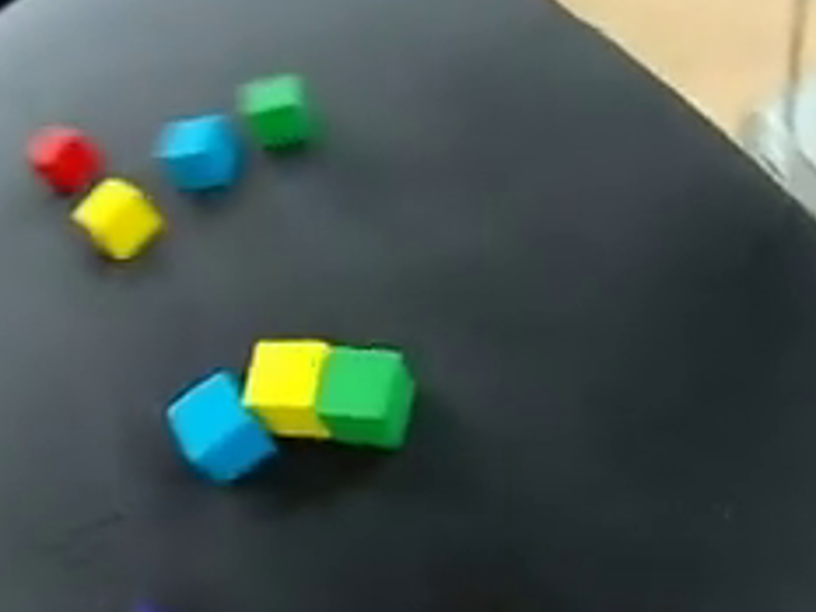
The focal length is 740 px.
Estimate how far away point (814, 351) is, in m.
0.27
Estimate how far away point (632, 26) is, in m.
1.45
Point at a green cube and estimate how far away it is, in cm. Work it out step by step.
Location: (365, 400)
Opposite edges: (363, 445), (370, 351)
Span in pixels = sqrt((370 - 363)**2 + (445 - 351)**2) = 94 px
Real span ~ 3.8 cm
Depth = focal length * real span / span in pixels = 740 * 3.8 / 94 = 29.9 cm
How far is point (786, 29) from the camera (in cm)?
132.5
